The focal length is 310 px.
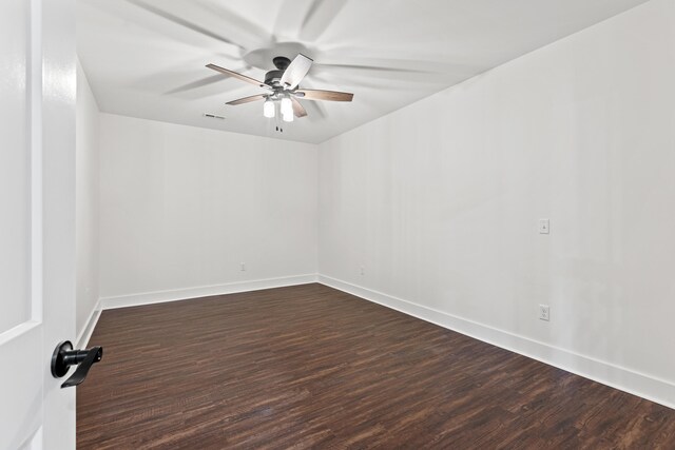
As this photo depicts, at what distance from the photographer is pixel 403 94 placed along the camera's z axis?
3537mm

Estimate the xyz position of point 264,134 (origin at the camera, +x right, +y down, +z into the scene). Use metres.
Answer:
(-1.20, -1.48, 5.11)

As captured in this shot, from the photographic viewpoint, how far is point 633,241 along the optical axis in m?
2.16

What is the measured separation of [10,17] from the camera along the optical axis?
0.51 meters

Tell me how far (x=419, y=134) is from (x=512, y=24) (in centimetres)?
155

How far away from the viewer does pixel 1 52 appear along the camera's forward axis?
18.7 inches

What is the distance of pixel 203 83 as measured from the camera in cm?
320

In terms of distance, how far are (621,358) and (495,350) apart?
87 centimetres

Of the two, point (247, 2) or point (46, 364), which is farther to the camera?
point (247, 2)

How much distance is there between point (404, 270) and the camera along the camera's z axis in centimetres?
400

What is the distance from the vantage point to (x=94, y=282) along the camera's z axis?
3646 millimetres

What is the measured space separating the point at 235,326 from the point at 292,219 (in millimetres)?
2504

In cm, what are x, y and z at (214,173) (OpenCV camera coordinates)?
(-190, -80, 484)

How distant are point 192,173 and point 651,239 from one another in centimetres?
505

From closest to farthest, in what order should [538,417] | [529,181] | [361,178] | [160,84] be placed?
[538,417]
[529,181]
[160,84]
[361,178]

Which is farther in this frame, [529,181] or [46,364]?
[529,181]

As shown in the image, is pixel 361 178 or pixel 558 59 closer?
pixel 558 59

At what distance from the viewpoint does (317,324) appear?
348cm

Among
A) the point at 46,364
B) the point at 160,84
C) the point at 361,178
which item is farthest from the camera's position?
the point at 361,178

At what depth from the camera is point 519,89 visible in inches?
109

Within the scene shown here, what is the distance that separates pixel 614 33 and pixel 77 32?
3.89 m

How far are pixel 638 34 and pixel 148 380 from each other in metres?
4.20

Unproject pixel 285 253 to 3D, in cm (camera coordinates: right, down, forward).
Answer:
(-92, 50, 551)
